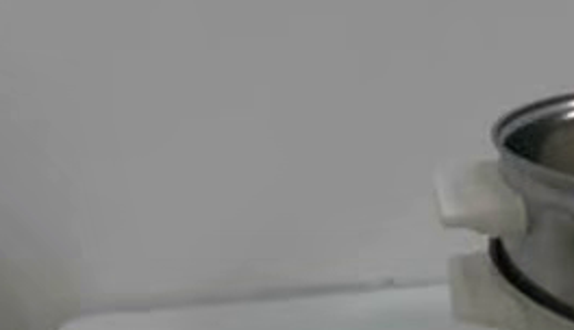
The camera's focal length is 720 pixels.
the depth at point (568,70) in cm? Leave out the unit. Answer: 67.4
Depth estimate for point (190,90), please. Give it in cm. Leave out the unit. Answer: 71.0
What's the distance to point (266,11) from the camera position in cm? Leave out the unit. Answer: 68.6
Give me the depth of point (288,100). Give it in cm. Leave out the unit. Answer: 70.5
If I'm looking through this camera, how far away is point (533,92) in cm? Leave out the unit. Answer: 68.1
What distance separates point (190,90) from point (288,100) in cm? Leave out the unit. Answer: 9.3
Tell me if point (79,157) is beyond 30 centimetres from the camera. (Y/N) Answer: Y
